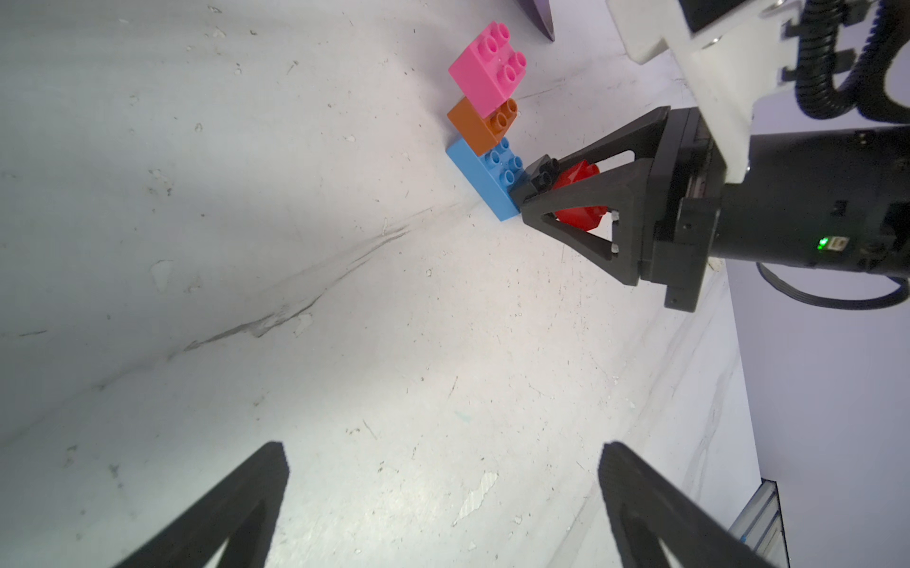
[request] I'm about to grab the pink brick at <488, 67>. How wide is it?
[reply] Something like 3.8 centimetres.
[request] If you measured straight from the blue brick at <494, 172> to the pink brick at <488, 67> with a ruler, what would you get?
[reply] My estimate is 6.1 centimetres.
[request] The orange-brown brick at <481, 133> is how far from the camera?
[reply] Its depth is about 19.7 centimetres.
